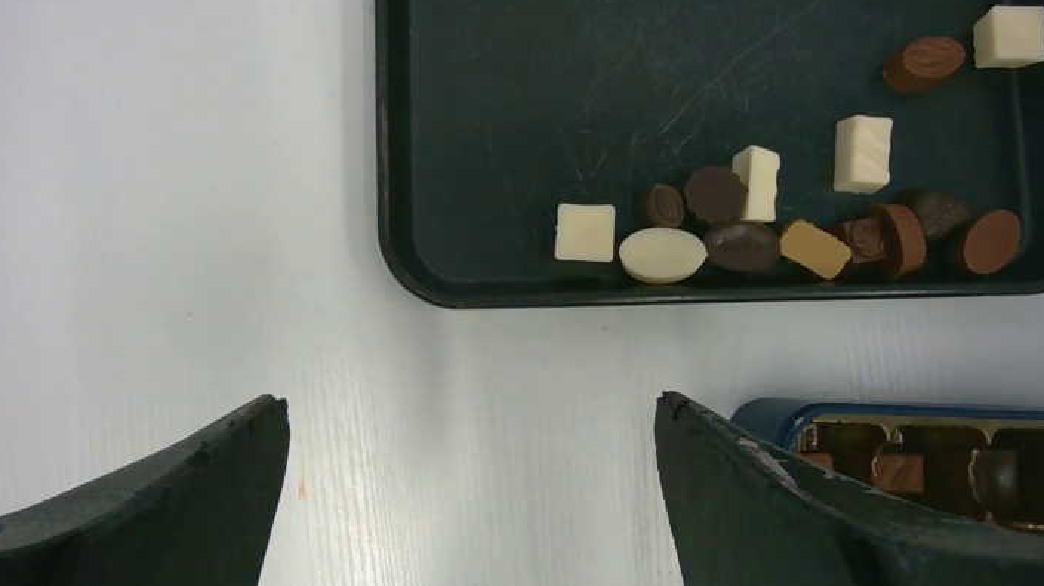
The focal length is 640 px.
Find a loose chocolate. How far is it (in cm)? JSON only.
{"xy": [661, 255], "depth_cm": 30.4}
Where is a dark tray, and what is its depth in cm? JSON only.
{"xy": [551, 86], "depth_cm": 32.5}
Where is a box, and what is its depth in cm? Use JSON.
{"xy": [907, 409], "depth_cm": 26.4}
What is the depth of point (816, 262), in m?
0.305
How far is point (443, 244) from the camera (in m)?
0.319
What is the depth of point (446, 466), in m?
0.312
